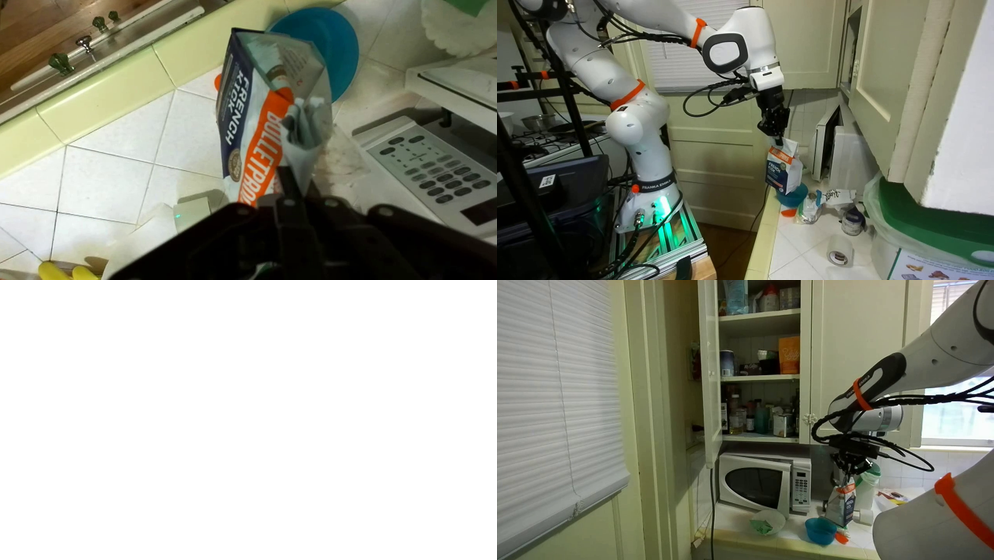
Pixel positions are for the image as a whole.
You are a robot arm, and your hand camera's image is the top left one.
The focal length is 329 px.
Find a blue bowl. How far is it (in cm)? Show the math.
Position in the image: (344, 56)
Edges: (294, 11), (354, 76)
Size in pixels = √((354 − 294)² + (76 − 11)²) = 88 px
Physical size ≈ 9.9 cm
Distance = focal length × physical size ÷ size in pixels = 329 × 9.9 ÷ 88 = 37.0 cm
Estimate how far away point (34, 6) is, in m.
1.093
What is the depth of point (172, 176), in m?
0.454
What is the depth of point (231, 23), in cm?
36.6
